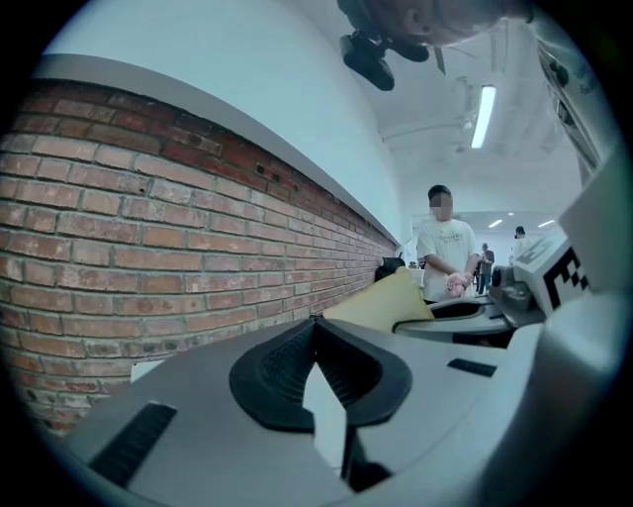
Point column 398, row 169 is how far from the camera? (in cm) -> 292 cm.
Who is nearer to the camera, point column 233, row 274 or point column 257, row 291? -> Point column 233, row 274.
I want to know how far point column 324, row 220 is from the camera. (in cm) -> 82 cm.
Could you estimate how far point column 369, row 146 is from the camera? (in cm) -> 114 cm.
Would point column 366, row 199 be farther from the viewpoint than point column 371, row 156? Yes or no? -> No.
